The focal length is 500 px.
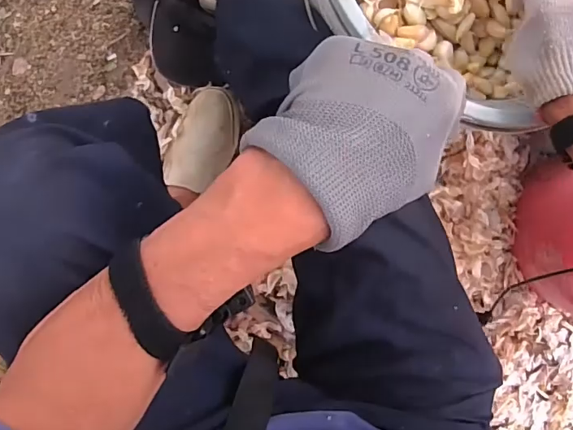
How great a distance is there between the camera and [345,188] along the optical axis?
0.233m

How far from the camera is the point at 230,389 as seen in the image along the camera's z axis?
0.392 m

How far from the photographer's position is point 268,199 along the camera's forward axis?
0.234 m

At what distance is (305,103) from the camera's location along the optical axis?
0.826 ft

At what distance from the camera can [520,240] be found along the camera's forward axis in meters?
0.738

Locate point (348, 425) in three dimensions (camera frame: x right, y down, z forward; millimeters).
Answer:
(50, 171, 382)

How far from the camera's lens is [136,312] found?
23.8 cm

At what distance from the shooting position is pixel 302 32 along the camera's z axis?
482 millimetres

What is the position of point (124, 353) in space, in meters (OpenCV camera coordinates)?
(-0.082, 0.068, 0.236)

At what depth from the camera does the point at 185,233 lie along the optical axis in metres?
0.248

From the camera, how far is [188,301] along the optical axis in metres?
0.242
